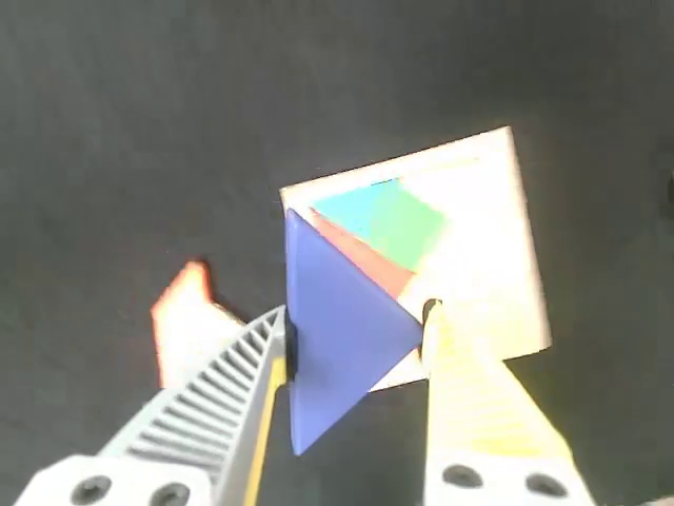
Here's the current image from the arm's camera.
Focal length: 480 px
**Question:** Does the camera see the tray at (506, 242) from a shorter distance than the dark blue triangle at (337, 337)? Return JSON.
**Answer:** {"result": false}

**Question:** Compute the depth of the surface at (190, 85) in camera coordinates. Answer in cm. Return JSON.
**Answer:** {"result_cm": 24.9}

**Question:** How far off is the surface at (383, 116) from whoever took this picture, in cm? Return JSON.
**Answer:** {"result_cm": 24.9}

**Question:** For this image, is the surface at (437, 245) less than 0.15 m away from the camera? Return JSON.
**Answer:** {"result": false}

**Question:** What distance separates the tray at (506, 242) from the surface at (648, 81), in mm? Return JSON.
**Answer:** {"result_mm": 107}

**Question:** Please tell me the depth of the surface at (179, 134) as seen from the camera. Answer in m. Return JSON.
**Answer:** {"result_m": 0.252}

